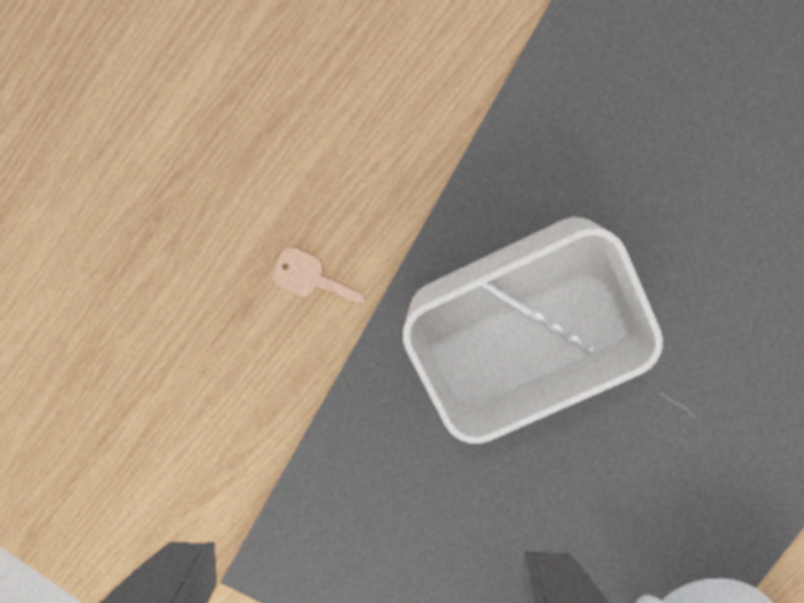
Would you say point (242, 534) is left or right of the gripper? left
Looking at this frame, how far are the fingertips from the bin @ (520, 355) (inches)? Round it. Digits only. 10
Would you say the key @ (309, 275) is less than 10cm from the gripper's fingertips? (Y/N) N
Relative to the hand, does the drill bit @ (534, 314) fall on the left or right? right
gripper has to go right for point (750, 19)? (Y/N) Y
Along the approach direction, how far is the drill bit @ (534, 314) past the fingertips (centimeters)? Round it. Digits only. 25
